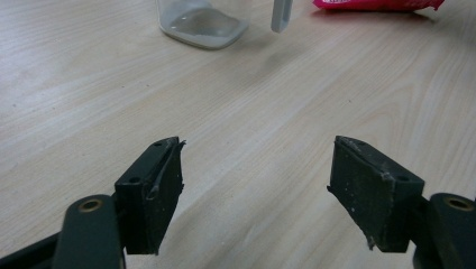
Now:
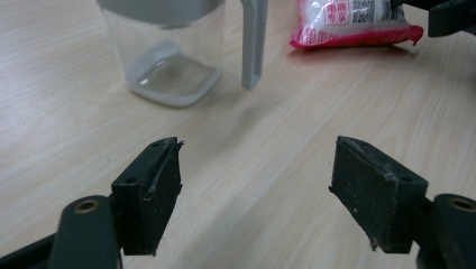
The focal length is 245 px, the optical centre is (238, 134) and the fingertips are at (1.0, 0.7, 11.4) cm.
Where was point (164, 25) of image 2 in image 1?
out of view
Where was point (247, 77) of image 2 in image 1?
[277, 20]
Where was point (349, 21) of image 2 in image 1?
out of view
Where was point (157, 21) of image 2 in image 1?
out of view
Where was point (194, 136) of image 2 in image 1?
[225, 72]
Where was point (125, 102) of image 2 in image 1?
[159, 42]
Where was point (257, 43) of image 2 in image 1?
out of view
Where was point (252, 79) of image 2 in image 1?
[280, 23]
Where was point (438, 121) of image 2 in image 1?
[455, 76]
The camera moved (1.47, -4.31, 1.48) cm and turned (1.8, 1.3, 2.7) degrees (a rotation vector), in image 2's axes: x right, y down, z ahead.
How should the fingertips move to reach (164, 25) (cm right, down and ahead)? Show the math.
Same point in image 1: out of view, so can't triangulate
Depth ≈ 12.5 cm
Right of the camera = (x - centre x) · depth / focal length = (164 - 238) · 12.5 / 245 = -3.8 cm
Down from the camera = (y - centre y) · depth / focal length = (25 - 134) · 12.5 / 245 = -5.6 cm
Offset = (right, down, depth) - fingertips = (-3.8, -5.6, 12.5) - (1.0, 0.7, 11.4) = (-4.8, -6.3, 1.1) cm
Between the fingers? no
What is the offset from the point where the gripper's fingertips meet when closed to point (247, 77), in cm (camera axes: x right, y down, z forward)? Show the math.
Same point in image 1: (277, 20)
Lens distortion: small
Corrected for the turn = (277, 20) rotated by (-1.8, -1.3, -2.7) degrees = (266, 28)
Shift in y = 28 - 77 = -49 px
Pixels from centre = 28 - 134 = -106 px
Depth = (focal length · move down - pixels from centre · move ahead) / shift = (245 · (-4.31) - (-106) · 1.48) / (-49) = (-1055.95 - (-156.88)) / (-49) = -899.07 / (-49) = 18.3 cm
Right of the camera = (x - centre x) · depth / focal length = (247 - 238) · 18.3 / 245 = 0.7 cm
Down from the camera = (y - centre y) · depth / focal length = (77 - 134) · 18.3 / 245 = -4.3 cm
Offset = (right, down, depth) - fingertips = (0.7, -4.3, 18.3) - (1.0, 0.7, 11.4) = (-0.3, -5.0, 6.9) cm
Between the fingers? no
